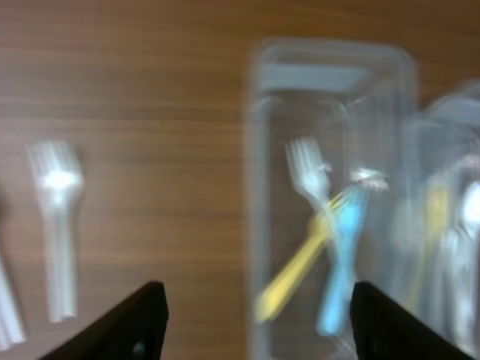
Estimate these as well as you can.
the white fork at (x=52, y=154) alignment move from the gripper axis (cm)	19.7 left, then 3.9 down
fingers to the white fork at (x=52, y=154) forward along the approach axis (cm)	21.1
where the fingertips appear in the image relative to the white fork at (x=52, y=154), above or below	below
